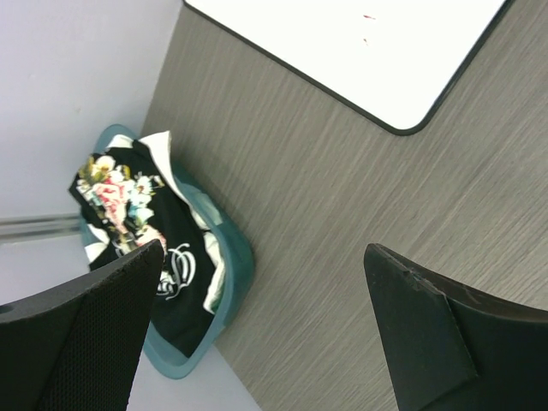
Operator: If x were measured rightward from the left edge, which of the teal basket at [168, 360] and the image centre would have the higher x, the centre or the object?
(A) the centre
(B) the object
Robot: (A) the centre
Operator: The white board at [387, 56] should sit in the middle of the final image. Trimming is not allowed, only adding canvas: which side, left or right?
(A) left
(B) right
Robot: (B) right
